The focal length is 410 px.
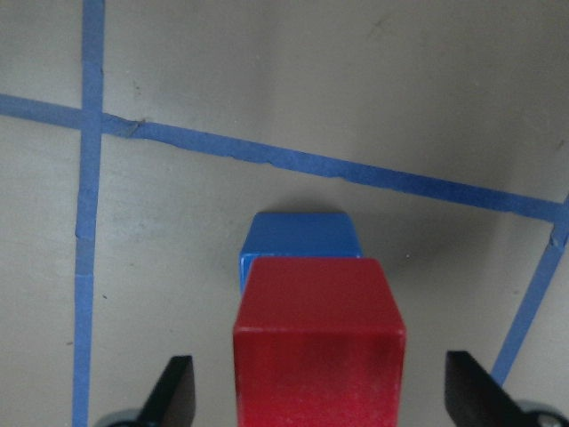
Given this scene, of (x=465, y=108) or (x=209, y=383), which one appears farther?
(x=209, y=383)

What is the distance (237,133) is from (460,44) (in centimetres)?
10.7

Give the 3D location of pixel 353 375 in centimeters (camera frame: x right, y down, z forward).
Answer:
(1.9, 4.7, 11.9)

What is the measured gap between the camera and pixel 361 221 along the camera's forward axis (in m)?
0.209

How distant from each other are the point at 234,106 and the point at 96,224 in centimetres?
9.6

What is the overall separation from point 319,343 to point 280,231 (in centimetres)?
7.6

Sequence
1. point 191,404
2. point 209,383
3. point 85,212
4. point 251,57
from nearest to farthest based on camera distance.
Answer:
point 191,404, point 251,57, point 85,212, point 209,383

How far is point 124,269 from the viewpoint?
223 mm

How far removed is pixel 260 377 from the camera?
121 millimetres

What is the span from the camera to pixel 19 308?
0.234 metres

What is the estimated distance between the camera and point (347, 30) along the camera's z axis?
0.594 feet

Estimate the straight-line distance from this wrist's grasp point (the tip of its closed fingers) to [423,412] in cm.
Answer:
12.7

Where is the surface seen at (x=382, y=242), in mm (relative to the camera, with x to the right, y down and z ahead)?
(49, 15, 212)

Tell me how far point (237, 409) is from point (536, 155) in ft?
0.569

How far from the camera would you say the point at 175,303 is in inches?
9.01

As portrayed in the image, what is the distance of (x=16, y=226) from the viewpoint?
21.8cm

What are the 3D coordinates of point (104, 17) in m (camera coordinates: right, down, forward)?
(-0.081, -0.087, 0.183)

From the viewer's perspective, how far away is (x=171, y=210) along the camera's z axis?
211 mm

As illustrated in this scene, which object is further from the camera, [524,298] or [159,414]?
[524,298]

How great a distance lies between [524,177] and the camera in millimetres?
199

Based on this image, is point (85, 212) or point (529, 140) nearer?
point (529, 140)

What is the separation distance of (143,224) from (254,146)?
7.2 centimetres

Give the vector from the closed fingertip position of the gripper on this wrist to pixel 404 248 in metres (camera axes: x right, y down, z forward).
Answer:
(0.049, -0.040, 0.053)

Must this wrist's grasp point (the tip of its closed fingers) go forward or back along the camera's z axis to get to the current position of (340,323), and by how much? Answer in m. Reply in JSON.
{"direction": "back", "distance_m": 0.040}

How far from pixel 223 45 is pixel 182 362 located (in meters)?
0.133

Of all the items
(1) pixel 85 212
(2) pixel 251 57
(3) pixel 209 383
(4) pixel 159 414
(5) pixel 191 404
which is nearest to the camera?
(4) pixel 159 414

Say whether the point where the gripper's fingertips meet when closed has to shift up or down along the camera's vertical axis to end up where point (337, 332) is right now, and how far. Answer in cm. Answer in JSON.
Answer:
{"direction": "up", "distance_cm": 2.4}
